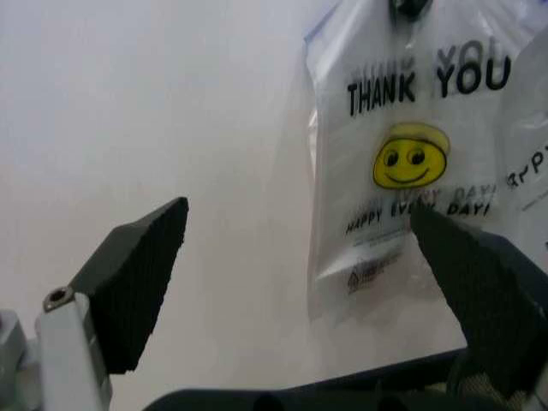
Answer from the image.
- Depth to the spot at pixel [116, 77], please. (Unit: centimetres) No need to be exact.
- 38 centimetres.
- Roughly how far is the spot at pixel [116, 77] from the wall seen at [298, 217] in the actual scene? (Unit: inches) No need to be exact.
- Estimated: 12 inches.
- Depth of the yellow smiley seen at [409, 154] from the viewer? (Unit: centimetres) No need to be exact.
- The yellow smiley seen at [409, 154] sits about 41 centimetres away.
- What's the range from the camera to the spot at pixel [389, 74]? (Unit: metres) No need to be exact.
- 0.39 metres, roughly.
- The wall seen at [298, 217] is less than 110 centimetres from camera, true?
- yep
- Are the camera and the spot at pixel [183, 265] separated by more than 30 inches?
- nope
